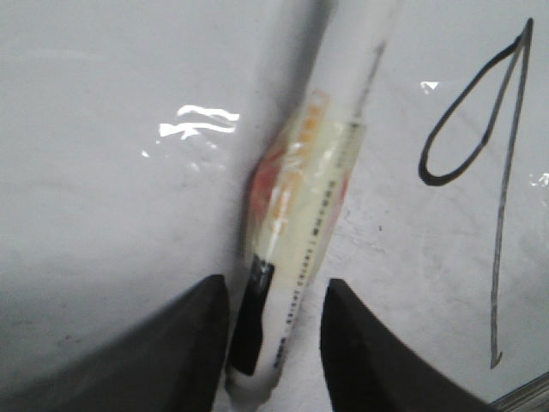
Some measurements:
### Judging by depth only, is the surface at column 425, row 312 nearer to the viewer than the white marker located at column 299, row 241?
No.

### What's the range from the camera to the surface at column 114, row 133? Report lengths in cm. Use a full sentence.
Measured from the camera, the surface at column 114, row 133 is 10.7 cm away.

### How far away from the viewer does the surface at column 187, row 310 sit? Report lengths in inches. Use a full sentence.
From the viewpoint of this photo, the surface at column 187, row 310 is 3.6 in away.

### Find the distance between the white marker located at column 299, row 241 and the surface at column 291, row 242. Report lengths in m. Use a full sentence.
The distance separating the white marker located at column 299, row 241 and the surface at column 291, row 242 is roughly 0.002 m.

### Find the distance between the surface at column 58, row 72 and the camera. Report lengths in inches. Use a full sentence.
The surface at column 58, row 72 lies at roughly 3.9 in from the camera.

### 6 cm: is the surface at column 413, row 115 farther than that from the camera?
Yes.

